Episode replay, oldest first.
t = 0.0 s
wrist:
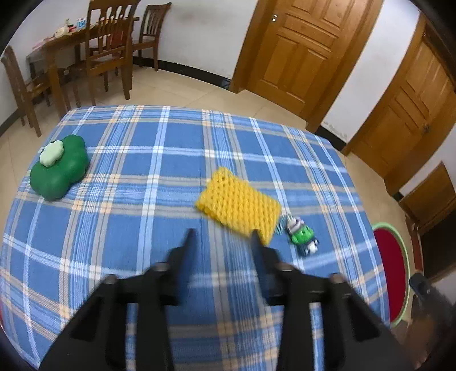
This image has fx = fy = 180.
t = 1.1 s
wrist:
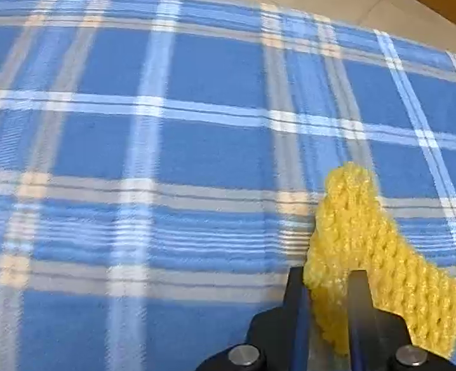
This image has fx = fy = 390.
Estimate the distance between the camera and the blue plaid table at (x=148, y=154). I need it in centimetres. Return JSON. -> {"estimate_cm": 17.0}
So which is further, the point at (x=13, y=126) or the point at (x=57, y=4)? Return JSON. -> {"estimate": "point at (x=57, y=4)"}
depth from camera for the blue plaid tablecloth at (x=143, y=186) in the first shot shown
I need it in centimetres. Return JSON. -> {"estimate_cm": 17.4}
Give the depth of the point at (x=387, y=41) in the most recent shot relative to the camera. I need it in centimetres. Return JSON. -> {"estimate_cm": 25.4}
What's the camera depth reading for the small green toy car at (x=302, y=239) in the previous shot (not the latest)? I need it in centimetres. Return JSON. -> {"estimate_cm": 16.5}
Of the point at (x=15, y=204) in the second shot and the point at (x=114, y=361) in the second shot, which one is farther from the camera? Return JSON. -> {"estimate": "point at (x=15, y=204) in the second shot"}
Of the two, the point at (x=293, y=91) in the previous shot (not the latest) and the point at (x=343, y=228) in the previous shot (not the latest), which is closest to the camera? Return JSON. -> {"estimate": "point at (x=343, y=228) in the previous shot (not the latest)"}
